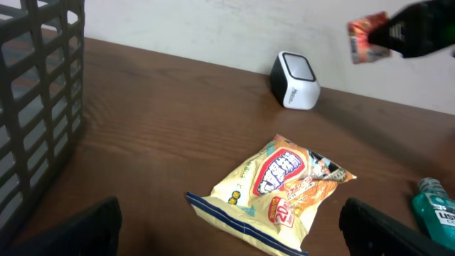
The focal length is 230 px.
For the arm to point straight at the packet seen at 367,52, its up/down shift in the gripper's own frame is 18 millimeters up.
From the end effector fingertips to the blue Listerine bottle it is 393 millimeters.
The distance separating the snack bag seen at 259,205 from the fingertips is 171 millimeters.
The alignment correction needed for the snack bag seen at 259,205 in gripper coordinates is 34 millimeters right and 116 millimeters down.
